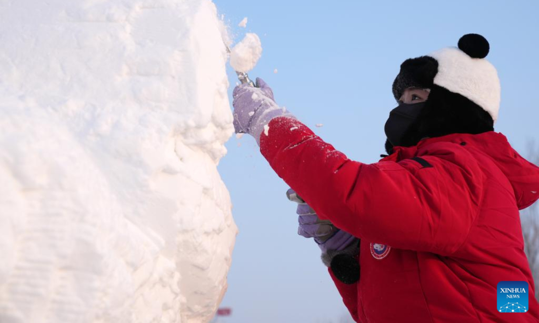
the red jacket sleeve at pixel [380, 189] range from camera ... 1.82 m
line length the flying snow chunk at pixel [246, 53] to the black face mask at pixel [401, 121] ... 0.47 m
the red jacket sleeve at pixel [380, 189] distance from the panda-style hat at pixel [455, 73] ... 0.51 m
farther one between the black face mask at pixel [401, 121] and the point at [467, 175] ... The black face mask at pixel [401, 121]
